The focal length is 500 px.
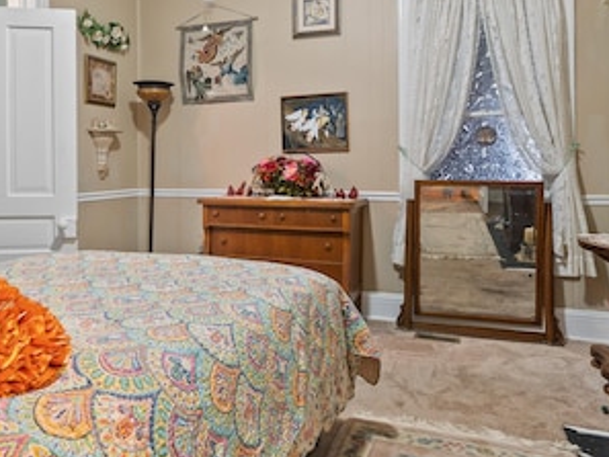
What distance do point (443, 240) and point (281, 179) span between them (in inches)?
47.6

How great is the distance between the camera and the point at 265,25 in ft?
12.3

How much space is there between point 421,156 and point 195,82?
1944mm

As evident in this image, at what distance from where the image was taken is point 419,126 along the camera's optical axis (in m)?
3.47

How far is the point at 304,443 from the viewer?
5.20ft

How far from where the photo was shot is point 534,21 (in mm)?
3180

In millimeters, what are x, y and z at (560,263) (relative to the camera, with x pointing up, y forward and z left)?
(-189, 3358, -1647)

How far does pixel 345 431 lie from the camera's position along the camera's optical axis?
230 cm

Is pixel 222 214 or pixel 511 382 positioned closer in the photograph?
pixel 511 382

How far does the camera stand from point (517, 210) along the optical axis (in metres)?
3.36

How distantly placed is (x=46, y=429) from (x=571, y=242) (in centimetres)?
325

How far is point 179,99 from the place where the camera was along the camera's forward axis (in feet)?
13.4

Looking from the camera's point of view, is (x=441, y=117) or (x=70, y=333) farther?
(x=441, y=117)

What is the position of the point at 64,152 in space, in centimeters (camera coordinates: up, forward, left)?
(50, 304, 152)

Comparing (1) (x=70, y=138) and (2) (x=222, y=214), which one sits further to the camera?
(2) (x=222, y=214)

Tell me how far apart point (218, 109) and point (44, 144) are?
4.70ft

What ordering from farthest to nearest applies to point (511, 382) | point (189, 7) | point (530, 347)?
point (189, 7) > point (530, 347) > point (511, 382)

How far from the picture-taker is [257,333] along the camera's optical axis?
1.36 metres

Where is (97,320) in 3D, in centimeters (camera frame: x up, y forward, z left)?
(-22, 127, 52)

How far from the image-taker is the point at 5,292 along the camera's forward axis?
3.28ft

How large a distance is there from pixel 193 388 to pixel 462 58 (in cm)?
304

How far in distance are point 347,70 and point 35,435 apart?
10.9 ft

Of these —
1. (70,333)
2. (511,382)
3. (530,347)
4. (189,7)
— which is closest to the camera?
(70,333)
